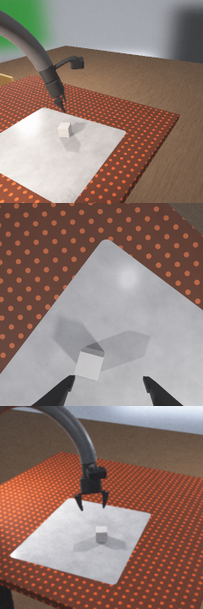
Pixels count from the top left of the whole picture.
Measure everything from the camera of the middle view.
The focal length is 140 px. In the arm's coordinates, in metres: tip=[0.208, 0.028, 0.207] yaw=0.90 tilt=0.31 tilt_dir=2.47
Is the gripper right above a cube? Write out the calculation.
Cube: pixel (89, 363)
Spot straight below the gripper: (109, 351)
Error right in the picture ≈ -0.032 m
Error up in the picture ≈ -0.013 m
Picture right, in the arm's axes = (cos(yaw), sin(yaw)) = (cos(0.90), sin(0.90)) = (0.622, 0.783)
Picture up, in the arm's axes = (-sin(yaw), cos(yaw)) = (-0.783, 0.622)
Move = error right × picture right + error up × picture up = -0.032 × (0.622, 0.783) + (-0.013) × (-0.783, 0.622) = (-0.010, -0.033) m
New position = tip + move = (0.208, 0.028) + (-0.010, -0.033) = (0.198, -0.005) m
Length of the move = √((-0.010)² + (-0.033)²) = 0.034 m
Lined up (within 0.02 m)? 0.034 ≥ 0.02, so no
